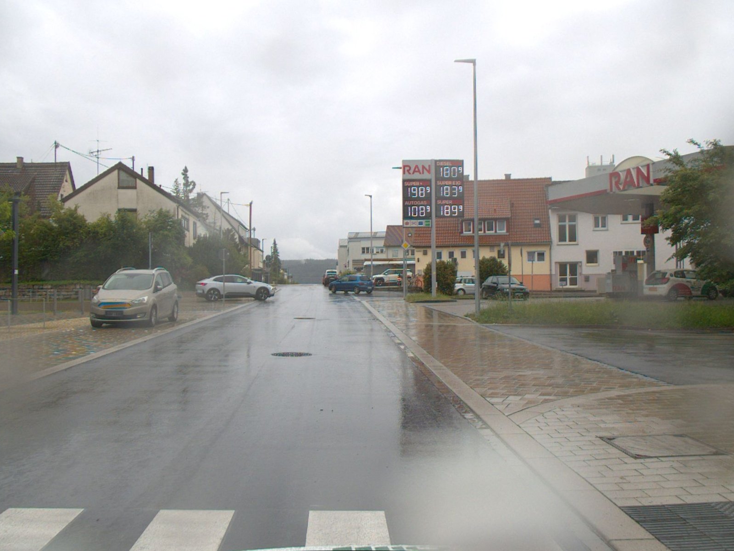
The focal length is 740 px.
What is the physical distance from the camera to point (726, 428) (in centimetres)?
712

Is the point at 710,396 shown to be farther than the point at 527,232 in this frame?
No

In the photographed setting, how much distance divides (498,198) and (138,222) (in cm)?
3185

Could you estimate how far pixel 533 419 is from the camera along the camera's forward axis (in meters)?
7.94

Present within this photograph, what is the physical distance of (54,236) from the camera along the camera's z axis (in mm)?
53058

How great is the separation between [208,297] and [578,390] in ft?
121

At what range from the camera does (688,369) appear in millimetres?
11512

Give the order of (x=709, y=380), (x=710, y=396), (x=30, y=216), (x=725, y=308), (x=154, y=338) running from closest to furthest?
(x=710, y=396)
(x=709, y=380)
(x=154, y=338)
(x=725, y=308)
(x=30, y=216)

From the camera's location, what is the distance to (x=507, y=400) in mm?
9144

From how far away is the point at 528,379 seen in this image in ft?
35.5

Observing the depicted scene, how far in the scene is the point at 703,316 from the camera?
22.1 meters

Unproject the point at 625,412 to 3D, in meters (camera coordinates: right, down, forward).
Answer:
(2.81, 1.41, 8.12)

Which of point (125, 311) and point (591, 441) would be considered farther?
point (125, 311)

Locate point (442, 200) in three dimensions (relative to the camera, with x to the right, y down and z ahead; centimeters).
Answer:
(417, -396, 4137)

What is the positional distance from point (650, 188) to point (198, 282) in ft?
84.6

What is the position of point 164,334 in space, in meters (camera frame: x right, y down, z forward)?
(-5.18, 1.44, 18.87)

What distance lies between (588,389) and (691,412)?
1.86 m

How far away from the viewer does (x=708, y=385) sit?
9.64 m

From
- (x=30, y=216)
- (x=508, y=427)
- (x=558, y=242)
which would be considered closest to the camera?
(x=508, y=427)

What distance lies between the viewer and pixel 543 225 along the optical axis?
65.0 m

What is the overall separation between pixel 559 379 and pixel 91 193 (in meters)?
53.2

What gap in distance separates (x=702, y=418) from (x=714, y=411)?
46 centimetres

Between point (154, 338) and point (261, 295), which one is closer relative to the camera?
point (154, 338)
